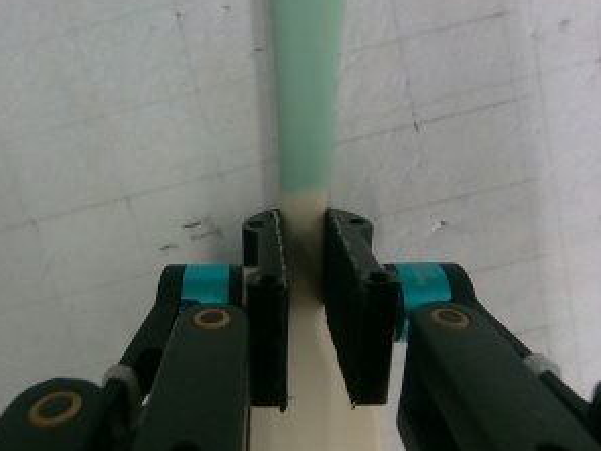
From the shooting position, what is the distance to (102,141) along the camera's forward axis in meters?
0.100

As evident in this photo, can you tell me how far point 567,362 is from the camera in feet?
0.406

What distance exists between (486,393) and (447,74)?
3.01 inches

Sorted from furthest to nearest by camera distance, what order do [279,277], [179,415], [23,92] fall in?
[23,92] → [279,277] → [179,415]

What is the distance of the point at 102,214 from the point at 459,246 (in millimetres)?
88

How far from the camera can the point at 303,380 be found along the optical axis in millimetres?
101

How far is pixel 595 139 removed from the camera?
11.3 centimetres

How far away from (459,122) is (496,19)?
2.4 cm

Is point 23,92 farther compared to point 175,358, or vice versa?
point 23,92

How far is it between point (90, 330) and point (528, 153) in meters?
0.117

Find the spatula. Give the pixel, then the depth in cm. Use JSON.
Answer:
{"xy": [307, 88], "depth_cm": 10.2}

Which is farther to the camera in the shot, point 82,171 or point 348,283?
point 82,171

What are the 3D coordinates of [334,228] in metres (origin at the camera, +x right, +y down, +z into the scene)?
(0.006, 0.001, 0.086)

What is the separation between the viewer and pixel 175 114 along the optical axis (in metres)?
0.100

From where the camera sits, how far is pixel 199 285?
0.251 ft

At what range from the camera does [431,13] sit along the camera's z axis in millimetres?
103

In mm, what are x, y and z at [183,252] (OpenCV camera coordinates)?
(-29, 7, 107)

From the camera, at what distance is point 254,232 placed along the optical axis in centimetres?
8.5
